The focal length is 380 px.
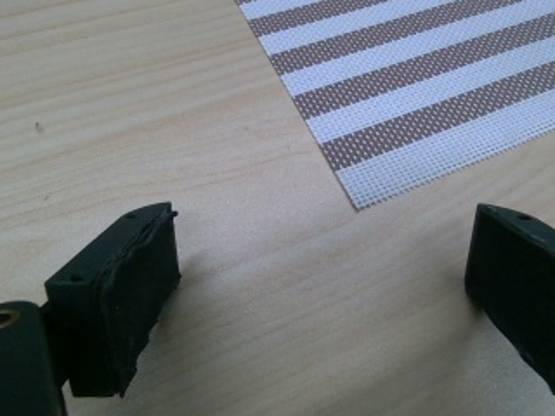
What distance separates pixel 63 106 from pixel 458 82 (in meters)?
0.142

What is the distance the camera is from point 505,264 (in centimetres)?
7.5

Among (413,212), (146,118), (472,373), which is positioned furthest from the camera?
(146,118)

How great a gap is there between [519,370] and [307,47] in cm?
12.6

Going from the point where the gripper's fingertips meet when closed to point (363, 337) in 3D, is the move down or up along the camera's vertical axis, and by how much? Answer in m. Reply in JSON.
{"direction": "down", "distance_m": 0.026}

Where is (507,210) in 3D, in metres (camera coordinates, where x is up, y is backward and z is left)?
(-0.001, -0.080, -0.050)

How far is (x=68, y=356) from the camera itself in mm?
67

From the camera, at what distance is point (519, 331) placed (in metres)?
0.071

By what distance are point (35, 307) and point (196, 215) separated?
0.054 meters

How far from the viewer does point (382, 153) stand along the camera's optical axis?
121mm

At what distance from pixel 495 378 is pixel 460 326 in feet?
0.046

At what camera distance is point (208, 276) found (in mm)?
105

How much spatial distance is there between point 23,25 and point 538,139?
201mm

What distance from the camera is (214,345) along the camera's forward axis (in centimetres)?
9.6

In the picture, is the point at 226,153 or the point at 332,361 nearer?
the point at 332,361

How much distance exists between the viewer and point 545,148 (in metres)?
0.121

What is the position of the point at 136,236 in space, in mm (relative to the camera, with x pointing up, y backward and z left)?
(-6, -77, 29)

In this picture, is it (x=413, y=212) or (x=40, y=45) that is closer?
(x=413, y=212)

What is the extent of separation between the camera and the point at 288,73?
0.457 feet

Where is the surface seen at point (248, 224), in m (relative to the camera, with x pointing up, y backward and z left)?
(-0.005, -0.111, 0.008)

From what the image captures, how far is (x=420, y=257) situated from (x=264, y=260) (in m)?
0.044

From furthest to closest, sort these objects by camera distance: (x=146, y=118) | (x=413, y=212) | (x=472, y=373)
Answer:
(x=146, y=118), (x=413, y=212), (x=472, y=373)

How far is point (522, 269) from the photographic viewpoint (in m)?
0.070

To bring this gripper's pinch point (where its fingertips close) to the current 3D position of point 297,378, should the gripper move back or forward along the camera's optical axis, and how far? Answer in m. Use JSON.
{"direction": "back", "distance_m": 0.021}

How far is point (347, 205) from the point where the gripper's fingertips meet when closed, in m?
0.011

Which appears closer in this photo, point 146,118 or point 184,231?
point 184,231

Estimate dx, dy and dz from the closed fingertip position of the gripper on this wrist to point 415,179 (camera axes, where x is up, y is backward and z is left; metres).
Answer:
(0.016, -0.003, -0.029)
